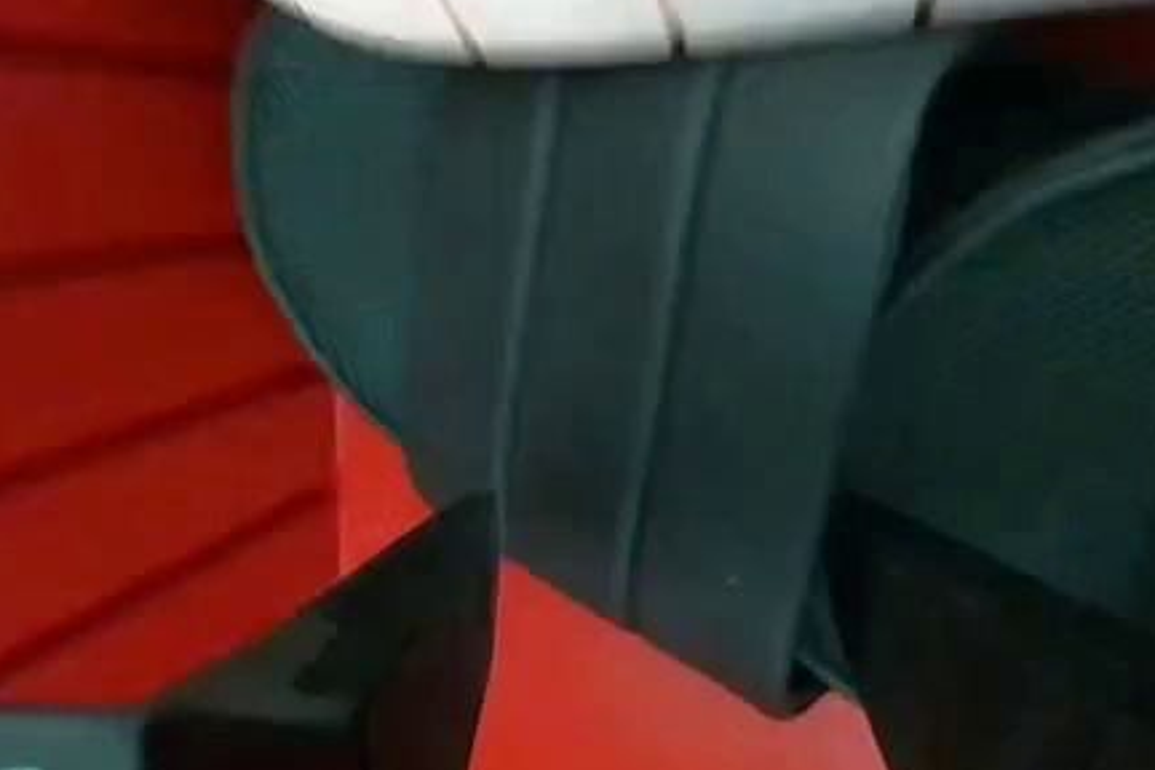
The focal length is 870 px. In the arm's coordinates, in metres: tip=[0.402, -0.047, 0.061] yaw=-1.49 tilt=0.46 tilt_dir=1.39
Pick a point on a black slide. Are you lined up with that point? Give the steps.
Black slide: at (626, 399)
Spot straight below the gripper: (657, 522)
Error right in the picture ≈ -0.005 m
Error up in the picture ≈ 0.015 m
Picture right, in the arm's axes = (cos(yaw), sin(yaw)) = (cos(-1.49), sin(-1.49)) = (0.081, -0.997)
Picture up, in the arm's axes = (-sin(yaw), cos(yaw)) = (0.997, 0.081)
Move = error right × picture right + error up × picture up = -0.005 × (0.081, -0.997) + 0.015 × (0.997, 0.081) = (0.015, 0.006) m
Target = tip + move = (0.402, -0.047) + (0.015, 0.006) = (0.417, -0.041) m
Distance to move = √(0.015² + 0.006²) = 0.016 m
Lined up (within 0.02 m)? 0.016 < 0.02, so yes
